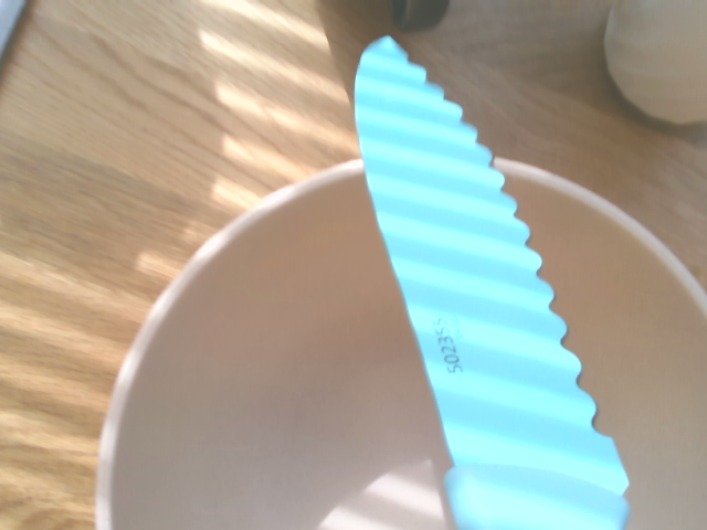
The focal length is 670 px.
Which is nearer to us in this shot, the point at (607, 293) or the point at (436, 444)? point at (607, 293)
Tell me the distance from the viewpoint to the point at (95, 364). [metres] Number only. 0.266
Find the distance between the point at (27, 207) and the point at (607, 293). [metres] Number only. 0.222
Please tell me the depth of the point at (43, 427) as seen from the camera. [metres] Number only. 0.262
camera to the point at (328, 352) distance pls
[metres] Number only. 0.262
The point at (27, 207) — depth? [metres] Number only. 0.268
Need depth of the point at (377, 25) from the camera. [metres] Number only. 0.287
